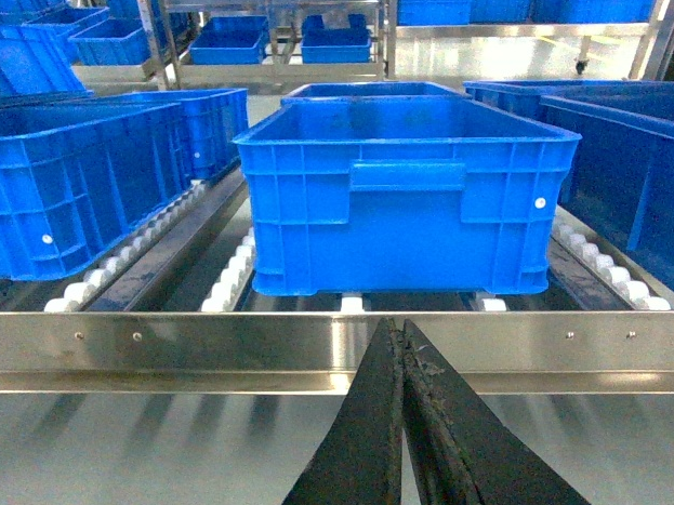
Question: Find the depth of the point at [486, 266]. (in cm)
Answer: 44.1

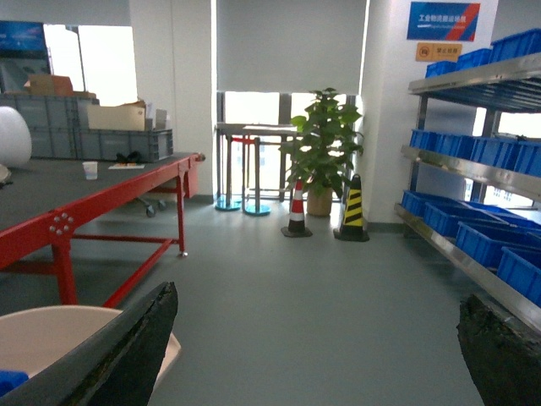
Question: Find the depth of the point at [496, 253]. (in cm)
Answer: 194.3

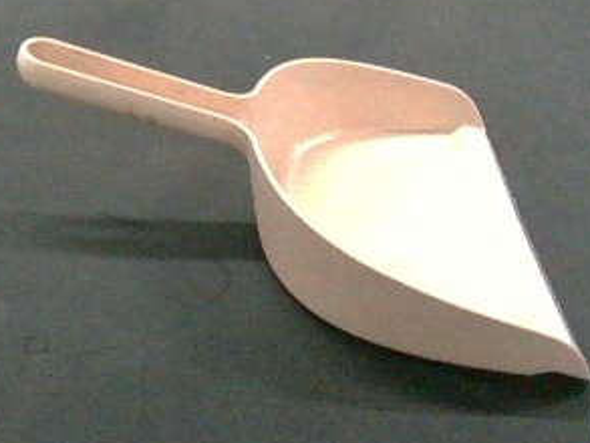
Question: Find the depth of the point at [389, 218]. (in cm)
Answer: 46.4

